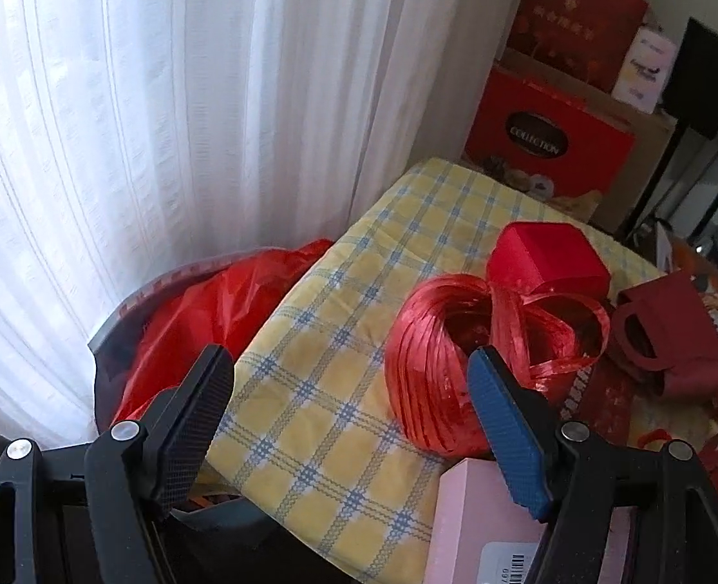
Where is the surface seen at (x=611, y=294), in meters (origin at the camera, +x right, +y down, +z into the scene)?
(0.250, 0.009, 0.339)

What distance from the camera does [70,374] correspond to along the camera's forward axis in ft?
1.128

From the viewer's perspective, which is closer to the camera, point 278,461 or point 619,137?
point 278,461

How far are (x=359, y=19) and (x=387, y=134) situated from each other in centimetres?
13.5

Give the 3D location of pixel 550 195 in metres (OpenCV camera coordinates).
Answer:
(0.355, -0.170, 0.661)

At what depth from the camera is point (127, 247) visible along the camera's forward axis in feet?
1.231

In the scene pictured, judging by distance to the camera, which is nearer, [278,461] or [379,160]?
[278,461]

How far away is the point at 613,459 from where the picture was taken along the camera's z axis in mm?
69

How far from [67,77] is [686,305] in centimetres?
53.1

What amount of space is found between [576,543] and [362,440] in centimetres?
18.6

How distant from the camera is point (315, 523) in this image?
0.625 feet

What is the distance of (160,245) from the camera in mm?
427

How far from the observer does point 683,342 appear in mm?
237

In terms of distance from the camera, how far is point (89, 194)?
0.953 ft

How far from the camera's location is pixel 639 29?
0.474 metres

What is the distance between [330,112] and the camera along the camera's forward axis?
39.3 centimetres

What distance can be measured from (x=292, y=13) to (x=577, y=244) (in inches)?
12.43

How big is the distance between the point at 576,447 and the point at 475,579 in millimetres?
121

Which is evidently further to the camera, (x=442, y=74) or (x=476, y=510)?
(x=442, y=74)

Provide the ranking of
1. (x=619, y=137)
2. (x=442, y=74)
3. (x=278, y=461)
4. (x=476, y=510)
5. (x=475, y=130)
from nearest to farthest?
1. (x=476, y=510)
2. (x=278, y=461)
3. (x=442, y=74)
4. (x=619, y=137)
5. (x=475, y=130)

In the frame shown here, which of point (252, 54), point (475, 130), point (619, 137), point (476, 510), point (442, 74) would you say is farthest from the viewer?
point (475, 130)

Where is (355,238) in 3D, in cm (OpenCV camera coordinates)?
(-0.3, -4.6, 34.0)

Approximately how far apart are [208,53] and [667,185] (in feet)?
3.990
